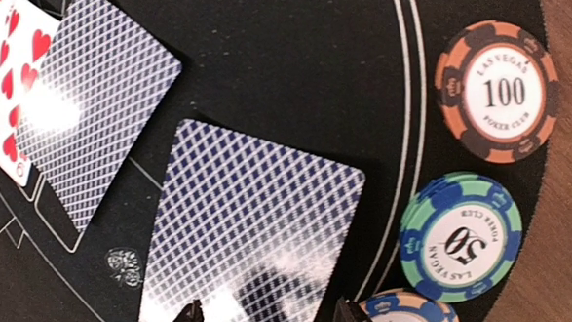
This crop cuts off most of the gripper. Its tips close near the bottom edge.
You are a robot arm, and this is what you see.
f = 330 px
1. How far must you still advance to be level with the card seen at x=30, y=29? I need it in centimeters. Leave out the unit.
6.9
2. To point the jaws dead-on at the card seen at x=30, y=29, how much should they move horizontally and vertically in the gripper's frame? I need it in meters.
left by 0.112 and up by 0.086
